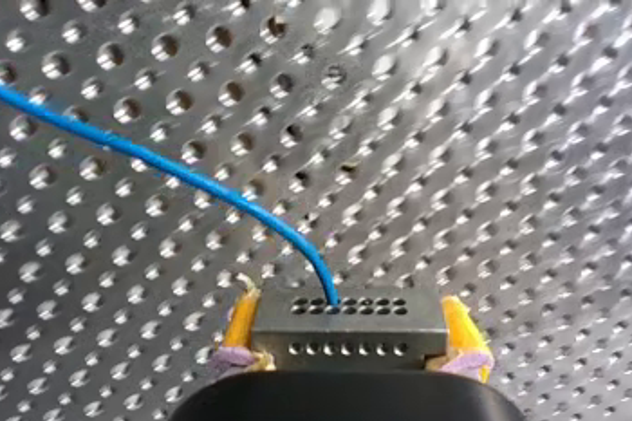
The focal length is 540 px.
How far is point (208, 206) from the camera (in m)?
0.231
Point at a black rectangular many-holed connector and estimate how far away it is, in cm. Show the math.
Location: (380, 331)
Endpoints: (253, 328), (445, 328)
Size in the image = 445 − 253 = 192 px
Real size ≈ 4.0 cm
Depth = focal length × real size / size in the image = 540 × 4.0 / 192 = 11.2 cm
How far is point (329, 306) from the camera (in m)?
0.121
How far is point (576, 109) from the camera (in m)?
0.229
